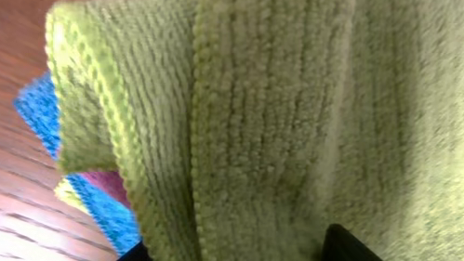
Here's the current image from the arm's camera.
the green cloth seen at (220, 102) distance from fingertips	4.8 centimeters.
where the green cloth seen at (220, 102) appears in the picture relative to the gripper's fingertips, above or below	Above.
